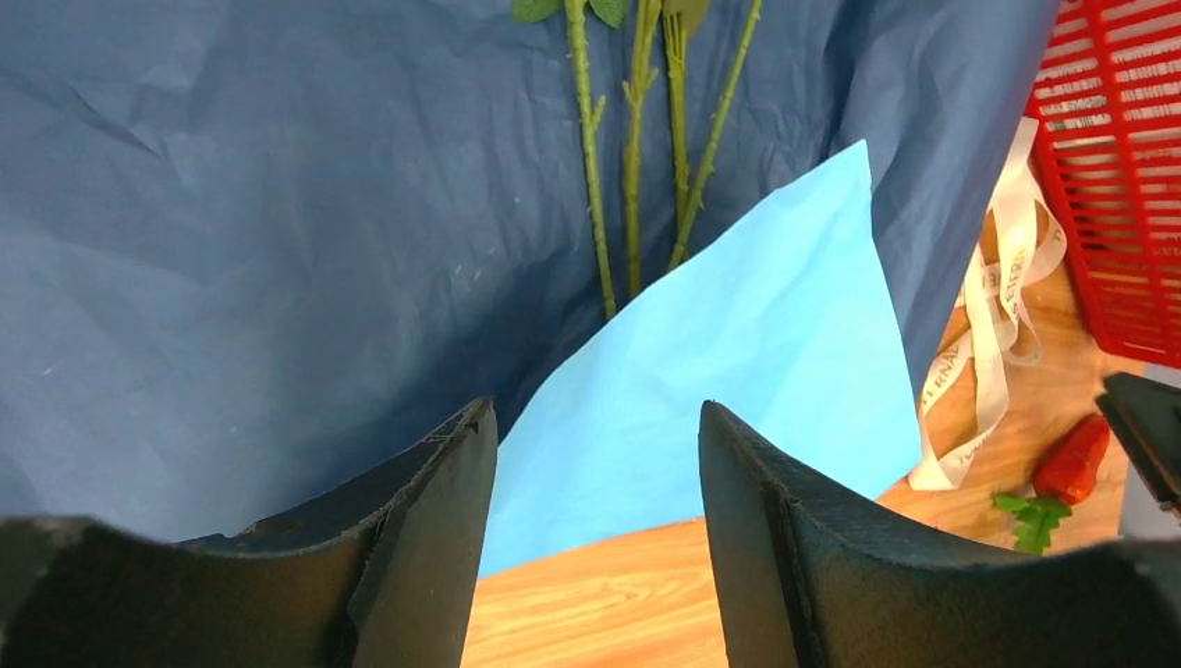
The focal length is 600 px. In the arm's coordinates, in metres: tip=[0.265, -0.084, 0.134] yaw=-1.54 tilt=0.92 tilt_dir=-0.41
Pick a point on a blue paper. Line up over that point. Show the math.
Blue paper: pixel (761, 333)
Going straight down, the gripper lands at: (452, 356)
Error right in the picture ≈ 0.124 m
Error up in the picture ≈ 0.010 m
Picture right, in the arm's axes = (cos(yaw), sin(yaw)) = (cos(-1.54), sin(-1.54)) = (0.031, -1.000)
Picture up, in the arm's axes = (-sin(yaw), cos(yaw)) = (1.000, 0.031)
Move = error right × picture right + error up × picture up = 0.124 × (0.031, -1.000) + 0.010 × (1.000, 0.031) = (0.014, -0.124) m
Goal = tip + move = (0.265, -0.084) + (0.014, -0.124) = (0.279, -0.208) m
Length of the move = √(0.014² + (-0.124)²) = 0.125 m
Lined up before the move (within 0.02 m)? 0.125 ≥ 0.02, so no
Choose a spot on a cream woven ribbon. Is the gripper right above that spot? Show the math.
Cream woven ribbon: pixel (1027, 263)
Going straight down, the gripper lands at: (452, 356)
Error right in the picture ≈ 0.433 m
Error up in the picture ≈ 0.053 m
Picture right, in the arm's axes = (cos(yaw), sin(yaw)) = (cos(-1.54), sin(-1.54)) = (0.031, -1.000)
Picture up, in the arm's axes = (-sin(yaw), cos(yaw)) = (1.000, 0.031)
Move = error right × picture right + error up × picture up = 0.433 × (0.031, -1.000) + 0.053 × (1.000, 0.031) = (0.066, -0.431) m
Goal = tip + move = (0.265, -0.084) + (0.066, -0.431) = (0.331, -0.515) m
Length of the move = √(0.066² + (-0.431)²) = 0.436 m
Lined up (within 0.02 m)? 0.436 ≥ 0.02, so no
